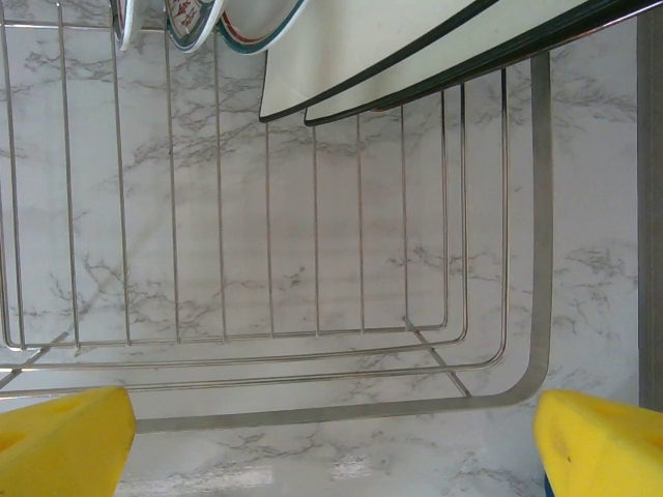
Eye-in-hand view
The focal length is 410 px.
Question: Horizontal and vertical move so the jaws point at the plate @ x=252, y=25?
Answer: 4.6 cm to the left; 9.2 cm up

Question: Left or right of the claw is the dish rack @ x=238, y=361?
Answer: left

Question: depth from camera for the plate @ x=252, y=25
Answer: 22.3 cm

